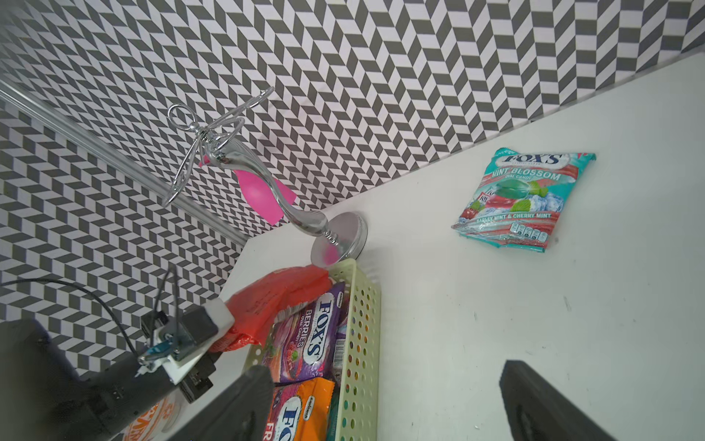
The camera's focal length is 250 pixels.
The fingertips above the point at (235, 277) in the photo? no
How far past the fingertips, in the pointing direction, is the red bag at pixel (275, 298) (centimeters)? approximately 18.5cm
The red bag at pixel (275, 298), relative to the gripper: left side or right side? left
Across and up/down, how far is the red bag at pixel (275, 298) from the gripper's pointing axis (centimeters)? left by 12.3cm; down by 12.9cm
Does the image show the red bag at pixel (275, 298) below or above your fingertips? above
